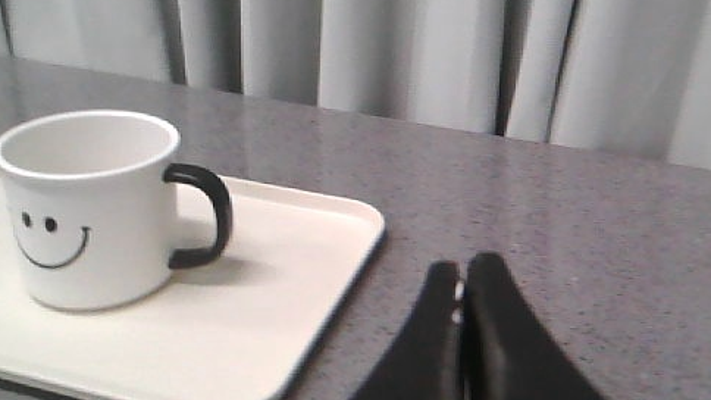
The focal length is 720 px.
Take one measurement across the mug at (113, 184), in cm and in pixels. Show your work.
True size ≈ 11.9 cm
Opposite edges: (96, 110), (139, 295)
Apparent size = √((139 − 96)² + (295 − 110)²) = 190 px
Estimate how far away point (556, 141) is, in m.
0.709
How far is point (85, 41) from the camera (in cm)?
78.5
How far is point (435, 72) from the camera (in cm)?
71.8
